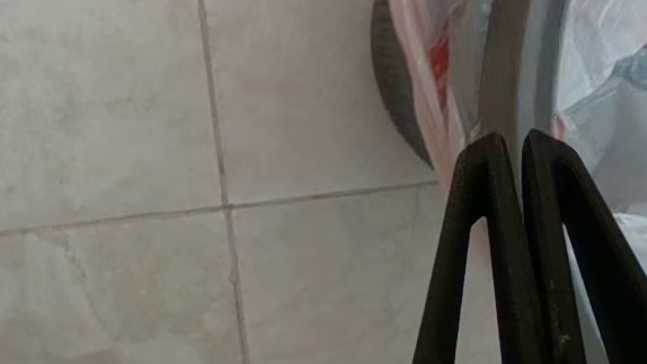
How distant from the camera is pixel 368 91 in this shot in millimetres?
448

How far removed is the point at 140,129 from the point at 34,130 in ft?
0.179

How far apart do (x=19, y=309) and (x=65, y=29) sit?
0.528 feet

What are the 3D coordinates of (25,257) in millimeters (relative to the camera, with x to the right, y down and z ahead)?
(-165, 43, 447)

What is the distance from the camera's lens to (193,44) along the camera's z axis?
0.435 meters

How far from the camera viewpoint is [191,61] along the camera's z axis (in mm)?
437

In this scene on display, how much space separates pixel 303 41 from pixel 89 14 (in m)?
0.116

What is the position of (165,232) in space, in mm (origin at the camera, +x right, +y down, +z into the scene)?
(-91, 30, 452)

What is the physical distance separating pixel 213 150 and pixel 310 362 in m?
0.148

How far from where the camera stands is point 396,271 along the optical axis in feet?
1.559

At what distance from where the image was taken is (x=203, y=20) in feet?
1.424

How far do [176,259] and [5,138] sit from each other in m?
0.113

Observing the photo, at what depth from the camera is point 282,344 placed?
18.61 inches

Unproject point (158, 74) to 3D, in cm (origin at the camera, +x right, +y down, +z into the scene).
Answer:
(-9.1, -6.1, 43.6)

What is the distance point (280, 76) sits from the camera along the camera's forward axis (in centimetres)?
44.2

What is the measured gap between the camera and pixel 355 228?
1.521 feet

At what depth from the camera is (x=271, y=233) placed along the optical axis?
45.8 centimetres

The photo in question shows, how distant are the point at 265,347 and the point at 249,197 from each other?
0.317 ft
